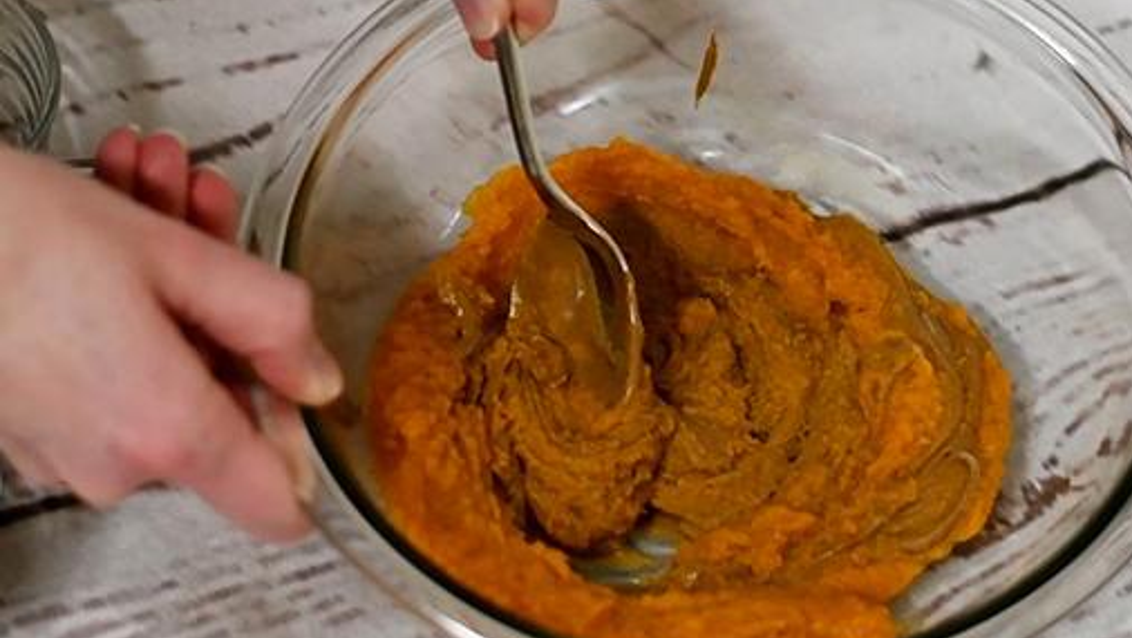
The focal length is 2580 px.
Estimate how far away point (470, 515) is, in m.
0.66
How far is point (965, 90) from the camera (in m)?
0.77
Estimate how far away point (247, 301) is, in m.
0.57
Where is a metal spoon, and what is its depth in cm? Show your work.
Position in the image: (576, 227)
Edges: (495, 39), (634, 383)
Apparent size = sqrt((634 - 495)^2 + (383 - 39)^2) = 371 px
True size ≈ 10.0 cm
Depth = focal length * true size / apparent size = 2580 * 10.0 / 371 = 69.5 cm
